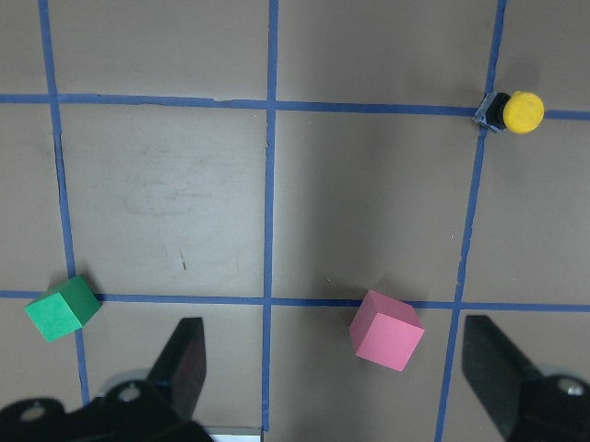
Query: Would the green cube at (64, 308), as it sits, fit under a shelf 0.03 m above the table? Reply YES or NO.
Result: NO
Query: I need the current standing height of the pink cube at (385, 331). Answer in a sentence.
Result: The pink cube at (385, 331) stands 0.062 m high.
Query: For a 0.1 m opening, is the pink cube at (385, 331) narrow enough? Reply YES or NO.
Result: YES
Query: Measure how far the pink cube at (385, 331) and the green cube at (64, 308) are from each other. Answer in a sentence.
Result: The straight-line distance between the pink cube at (385, 331) and the green cube at (64, 308) is 0.359 m.
